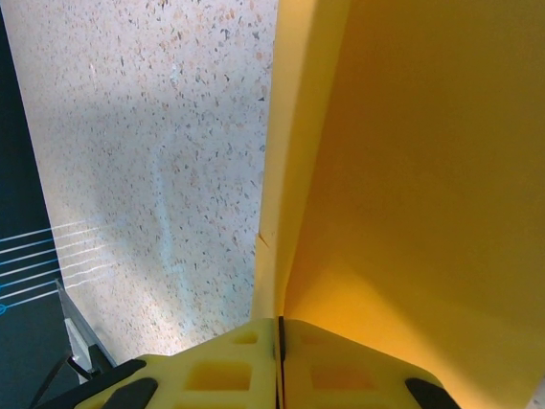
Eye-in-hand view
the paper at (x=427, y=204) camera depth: 89 mm
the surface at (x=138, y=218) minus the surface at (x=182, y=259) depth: 42 mm
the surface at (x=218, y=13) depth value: 136 mm
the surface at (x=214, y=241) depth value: 178 mm
